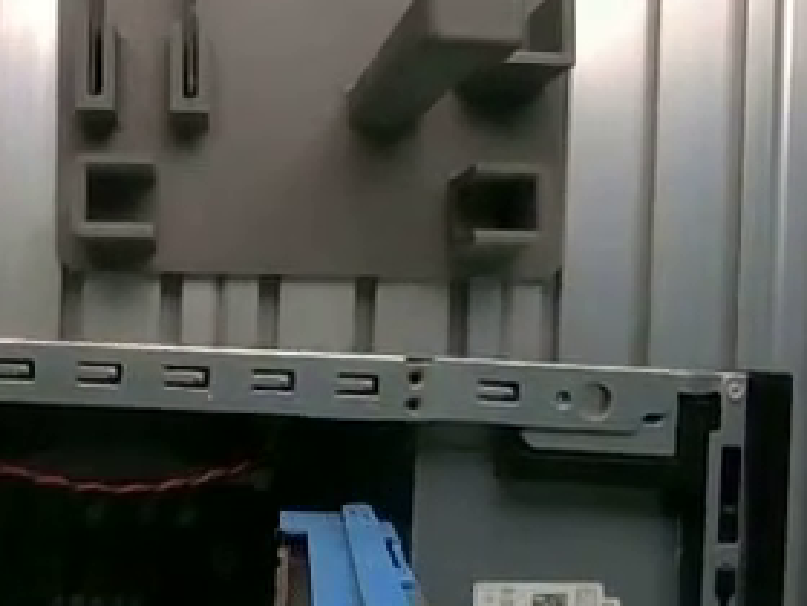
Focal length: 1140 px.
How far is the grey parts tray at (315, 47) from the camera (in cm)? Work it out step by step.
Actual size ≈ 20.0 cm
Opposite edges: (63, 7), (573, 11)
Size in pixels = sqrt((573 - 63)^2 + (11 - 7)^2) = 510 px
Distance from the camera = focal length * actual size / size in pixels = 1140 * 20.0 / 510 = 44.7 cm
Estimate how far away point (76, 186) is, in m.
0.419
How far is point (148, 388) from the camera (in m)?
0.289
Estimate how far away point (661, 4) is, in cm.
49.3
